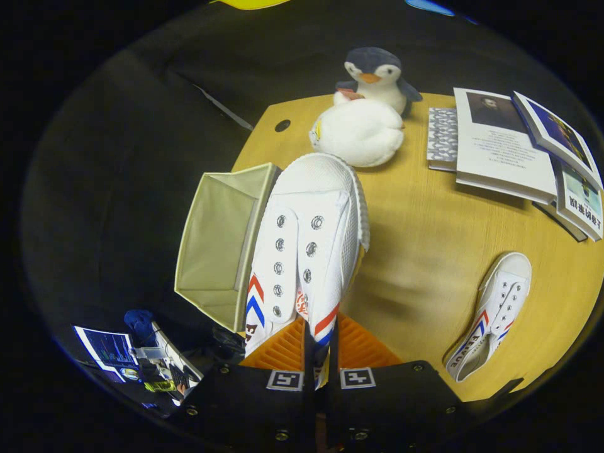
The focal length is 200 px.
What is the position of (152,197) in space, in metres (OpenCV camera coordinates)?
(-0.679, -0.148, 0.716)

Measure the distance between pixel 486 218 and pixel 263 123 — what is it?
74.2 cm

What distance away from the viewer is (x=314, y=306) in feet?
0.37

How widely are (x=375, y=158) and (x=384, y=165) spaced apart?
0.07 meters

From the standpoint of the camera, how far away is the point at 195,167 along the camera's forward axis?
0.84 metres

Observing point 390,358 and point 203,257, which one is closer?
point 390,358

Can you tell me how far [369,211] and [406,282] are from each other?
0.16 metres

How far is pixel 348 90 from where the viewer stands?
32.0 cm

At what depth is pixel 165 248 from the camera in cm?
82.8

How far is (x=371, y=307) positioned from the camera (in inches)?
11.60

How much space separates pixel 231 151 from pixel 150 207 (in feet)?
1.73

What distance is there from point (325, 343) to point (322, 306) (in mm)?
28

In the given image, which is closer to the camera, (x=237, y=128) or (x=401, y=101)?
(x=401, y=101)

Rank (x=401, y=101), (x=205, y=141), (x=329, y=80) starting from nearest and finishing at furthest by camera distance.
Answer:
1. (x=401, y=101)
2. (x=329, y=80)
3. (x=205, y=141)

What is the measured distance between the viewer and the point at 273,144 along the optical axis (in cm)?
56.5

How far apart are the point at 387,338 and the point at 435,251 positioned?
184 mm

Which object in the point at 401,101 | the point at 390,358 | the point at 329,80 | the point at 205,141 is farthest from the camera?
the point at 205,141

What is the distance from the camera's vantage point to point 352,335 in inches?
3.98

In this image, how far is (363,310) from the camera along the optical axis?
0.30 m

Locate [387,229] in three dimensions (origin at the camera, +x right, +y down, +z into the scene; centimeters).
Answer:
(14.5, 0.7, 32.6)

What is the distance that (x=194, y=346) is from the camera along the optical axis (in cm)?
106.6

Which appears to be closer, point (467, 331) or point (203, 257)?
point (467, 331)

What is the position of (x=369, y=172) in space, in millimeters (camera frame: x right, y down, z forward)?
(132, -125, 378)
